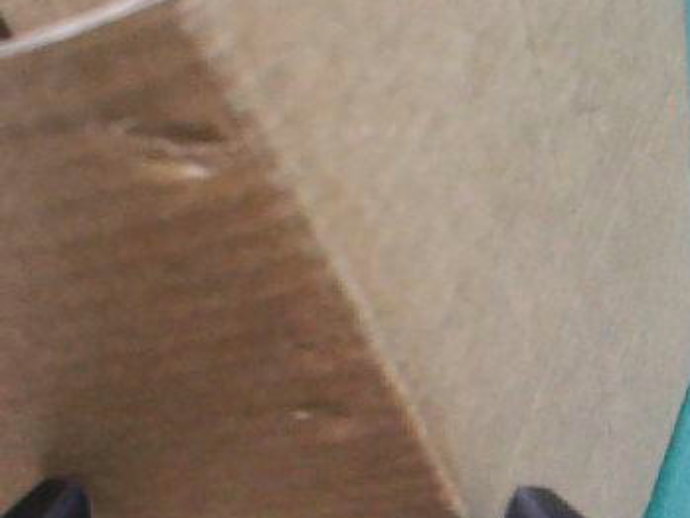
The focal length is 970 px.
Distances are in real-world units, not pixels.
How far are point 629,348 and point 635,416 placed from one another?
0.020 m

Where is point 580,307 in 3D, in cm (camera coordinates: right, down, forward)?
(3.6, 0.7, 15.1)

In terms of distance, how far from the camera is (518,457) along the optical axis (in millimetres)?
136

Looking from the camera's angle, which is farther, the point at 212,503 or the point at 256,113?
the point at 212,503

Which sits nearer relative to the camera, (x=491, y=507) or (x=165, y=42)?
(x=165, y=42)

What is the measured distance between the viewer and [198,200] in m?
0.083

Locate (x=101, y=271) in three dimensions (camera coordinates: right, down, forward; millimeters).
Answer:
(-23, 1, 91)

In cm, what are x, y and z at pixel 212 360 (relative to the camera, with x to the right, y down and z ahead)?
(-1.4, 1.0, 9.9)

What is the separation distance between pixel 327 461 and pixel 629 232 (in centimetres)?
8.2

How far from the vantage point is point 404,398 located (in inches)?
4.01

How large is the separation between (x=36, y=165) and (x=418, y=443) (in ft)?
0.167

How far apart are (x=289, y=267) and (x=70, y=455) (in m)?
0.047

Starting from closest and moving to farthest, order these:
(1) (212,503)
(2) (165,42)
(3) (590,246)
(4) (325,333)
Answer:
1. (2) (165,42)
2. (4) (325,333)
3. (1) (212,503)
4. (3) (590,246)

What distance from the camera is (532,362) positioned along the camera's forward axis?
5.34 inches

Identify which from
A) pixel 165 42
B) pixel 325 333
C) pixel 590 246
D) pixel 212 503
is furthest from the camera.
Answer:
pixel 590 246

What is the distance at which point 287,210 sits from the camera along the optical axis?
83 millimetres

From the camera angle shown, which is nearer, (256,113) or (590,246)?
(256,113)

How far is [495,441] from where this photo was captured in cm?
12.7

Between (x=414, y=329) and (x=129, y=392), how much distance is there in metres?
0.032

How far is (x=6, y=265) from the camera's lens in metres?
0.092

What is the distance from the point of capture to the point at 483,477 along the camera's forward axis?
124 millimetres

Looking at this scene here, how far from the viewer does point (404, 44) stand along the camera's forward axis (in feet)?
0.311
